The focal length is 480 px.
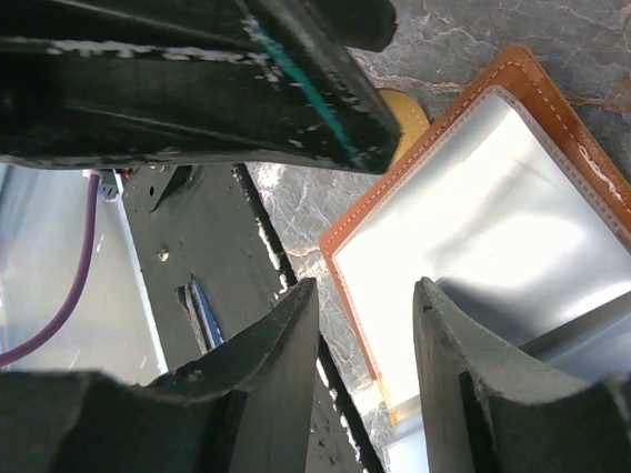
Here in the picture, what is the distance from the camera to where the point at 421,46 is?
0.535 ft

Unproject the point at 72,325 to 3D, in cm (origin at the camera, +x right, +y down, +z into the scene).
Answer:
(-19.8, 7.4, 42.0)

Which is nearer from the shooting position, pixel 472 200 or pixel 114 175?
pixel 472 200

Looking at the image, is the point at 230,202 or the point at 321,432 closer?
the point at 321,432

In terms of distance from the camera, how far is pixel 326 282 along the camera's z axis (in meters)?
0.20

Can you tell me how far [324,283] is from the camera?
195 millimetres

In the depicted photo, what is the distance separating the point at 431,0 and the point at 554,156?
0.260 ft

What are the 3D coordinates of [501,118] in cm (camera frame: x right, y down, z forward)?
(5.0, -3.2, 12.3)

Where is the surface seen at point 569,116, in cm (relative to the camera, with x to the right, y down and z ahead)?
(6.5, -3.1, 11.5)

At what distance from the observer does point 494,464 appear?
0.06 m

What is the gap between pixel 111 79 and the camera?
0.09 m

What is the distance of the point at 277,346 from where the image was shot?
0.09 meters

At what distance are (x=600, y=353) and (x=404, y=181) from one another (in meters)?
0.07

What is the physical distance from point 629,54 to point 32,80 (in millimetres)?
131

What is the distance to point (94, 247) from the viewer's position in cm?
39.2

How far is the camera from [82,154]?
0.308 ft

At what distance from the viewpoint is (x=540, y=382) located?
0.222ft

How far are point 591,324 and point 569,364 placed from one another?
0.037 feet

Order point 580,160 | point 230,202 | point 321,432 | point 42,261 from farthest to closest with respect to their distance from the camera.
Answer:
1. point 42,261
2. point 230,202
3. point 321,432
4. point 580,160

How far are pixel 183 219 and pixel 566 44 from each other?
21.7 centimetres

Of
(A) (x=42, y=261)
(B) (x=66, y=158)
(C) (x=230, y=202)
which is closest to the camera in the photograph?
(B) (x=66, y=158)

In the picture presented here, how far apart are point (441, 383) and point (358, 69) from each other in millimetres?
62
